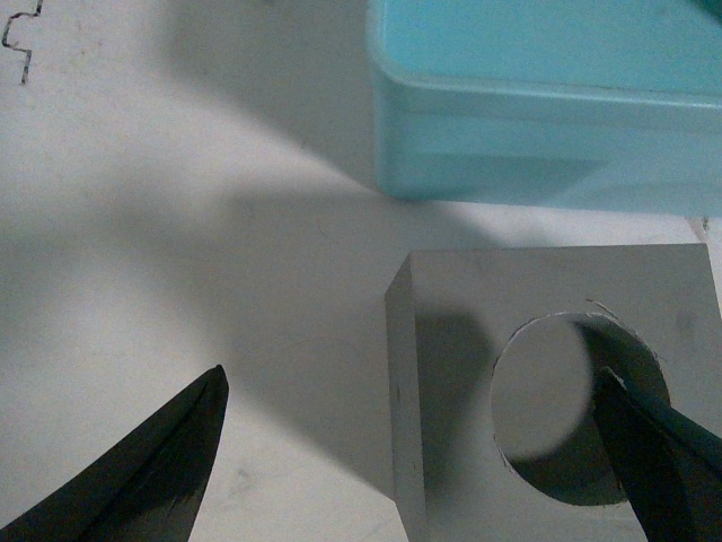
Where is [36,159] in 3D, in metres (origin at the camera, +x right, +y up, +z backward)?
(-0.155, 0.056, -0.214)

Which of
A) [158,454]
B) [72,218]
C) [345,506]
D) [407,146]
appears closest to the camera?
[158,454]

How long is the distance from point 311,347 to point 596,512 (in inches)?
4.87

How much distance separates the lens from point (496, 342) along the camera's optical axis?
121 mm

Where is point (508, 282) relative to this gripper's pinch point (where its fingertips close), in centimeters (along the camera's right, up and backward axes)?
(3.2, 2.0, -2.3)

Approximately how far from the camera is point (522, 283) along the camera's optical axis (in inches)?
4.90

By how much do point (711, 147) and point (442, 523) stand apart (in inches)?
5.41

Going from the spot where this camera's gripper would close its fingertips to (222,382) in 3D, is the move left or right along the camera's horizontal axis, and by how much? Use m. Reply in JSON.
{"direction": "left", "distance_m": 0.039}

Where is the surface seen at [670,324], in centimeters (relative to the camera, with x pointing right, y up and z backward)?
(8.6, -1.3, -12.4)

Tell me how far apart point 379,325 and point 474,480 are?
9.8 centimetres

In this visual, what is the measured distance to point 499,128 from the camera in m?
0.131

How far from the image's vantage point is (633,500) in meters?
0.088

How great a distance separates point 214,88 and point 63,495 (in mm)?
206

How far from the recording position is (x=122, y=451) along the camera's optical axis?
0.073 m

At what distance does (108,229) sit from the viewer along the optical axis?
20.9 centimetres

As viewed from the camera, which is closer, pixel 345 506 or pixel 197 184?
pixel 345 506

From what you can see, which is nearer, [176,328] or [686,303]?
[686,303]

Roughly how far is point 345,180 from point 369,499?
0.144 meters

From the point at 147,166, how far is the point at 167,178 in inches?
0.47

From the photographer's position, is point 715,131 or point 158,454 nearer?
point 158,454

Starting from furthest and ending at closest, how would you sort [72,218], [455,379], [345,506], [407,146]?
[72,218] → [345,506] → [407,146] → [455,379]

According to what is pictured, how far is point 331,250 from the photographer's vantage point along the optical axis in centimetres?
21.1

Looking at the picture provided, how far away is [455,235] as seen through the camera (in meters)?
0.213

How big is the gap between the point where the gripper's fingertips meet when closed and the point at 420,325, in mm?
23

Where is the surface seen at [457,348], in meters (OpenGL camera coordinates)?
(0.026, -0.019, -0.120)

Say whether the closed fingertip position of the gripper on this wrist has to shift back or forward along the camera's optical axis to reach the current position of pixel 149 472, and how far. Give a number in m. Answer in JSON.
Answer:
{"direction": "back", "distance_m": 0.031}

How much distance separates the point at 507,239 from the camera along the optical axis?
0.213 metres
